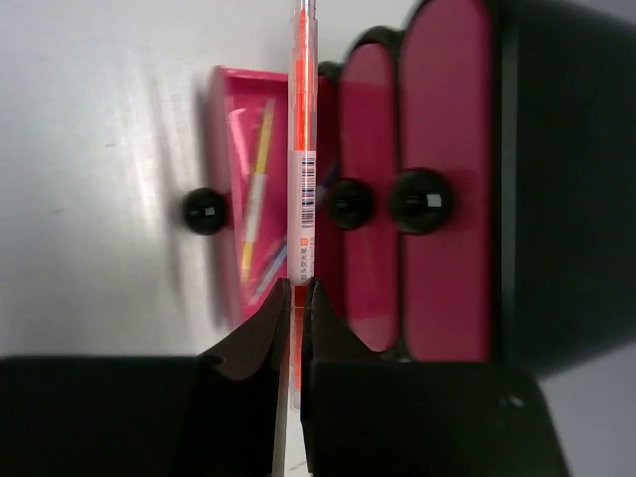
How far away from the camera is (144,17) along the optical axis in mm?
249

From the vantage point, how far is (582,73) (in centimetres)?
17.5

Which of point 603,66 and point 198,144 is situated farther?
point 198,144

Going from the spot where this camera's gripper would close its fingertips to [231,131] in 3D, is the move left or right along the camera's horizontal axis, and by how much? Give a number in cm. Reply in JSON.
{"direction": "left", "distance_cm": 4.5}

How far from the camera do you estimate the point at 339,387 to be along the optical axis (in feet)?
0.106

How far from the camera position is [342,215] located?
8.58 inches

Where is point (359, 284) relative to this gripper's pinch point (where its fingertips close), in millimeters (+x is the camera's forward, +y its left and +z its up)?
(92, -32, -8)

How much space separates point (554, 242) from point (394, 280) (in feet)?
0.257

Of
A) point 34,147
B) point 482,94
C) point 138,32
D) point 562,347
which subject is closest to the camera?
point 482,94

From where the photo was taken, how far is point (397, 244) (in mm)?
208

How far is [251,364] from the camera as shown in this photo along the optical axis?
7.2 centimetres

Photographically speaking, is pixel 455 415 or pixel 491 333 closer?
pixel 455 415

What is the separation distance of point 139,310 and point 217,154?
117mm

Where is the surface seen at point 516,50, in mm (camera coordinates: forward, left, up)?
(151, -78, 76)

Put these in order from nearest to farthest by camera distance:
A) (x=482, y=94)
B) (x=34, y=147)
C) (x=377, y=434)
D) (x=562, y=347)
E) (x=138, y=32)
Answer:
(x=377, y=434) → (x=482, y=94) → (x=562, y=347) → (x=34, y=147) → (x=138, y=32)

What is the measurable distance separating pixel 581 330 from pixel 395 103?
0.145 meters

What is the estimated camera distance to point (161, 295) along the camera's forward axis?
0.875 feet

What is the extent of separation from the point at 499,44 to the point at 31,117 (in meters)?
0.251

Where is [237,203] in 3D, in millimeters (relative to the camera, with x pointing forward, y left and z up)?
(234, 49, 25)

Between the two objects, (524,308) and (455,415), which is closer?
(455,415)

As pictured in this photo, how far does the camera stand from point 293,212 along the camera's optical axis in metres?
0.137

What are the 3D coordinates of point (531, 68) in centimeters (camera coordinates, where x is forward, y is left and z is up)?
(15.7, -8.7, 7.2)

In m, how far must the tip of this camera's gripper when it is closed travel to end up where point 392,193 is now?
0.061

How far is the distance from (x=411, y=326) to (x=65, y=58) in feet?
0.835

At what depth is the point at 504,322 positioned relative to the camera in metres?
0.160

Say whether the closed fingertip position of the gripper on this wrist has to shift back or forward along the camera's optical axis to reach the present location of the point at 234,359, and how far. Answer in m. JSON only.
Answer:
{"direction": "back", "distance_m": 0.075}

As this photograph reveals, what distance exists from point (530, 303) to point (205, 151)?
221 millimetres
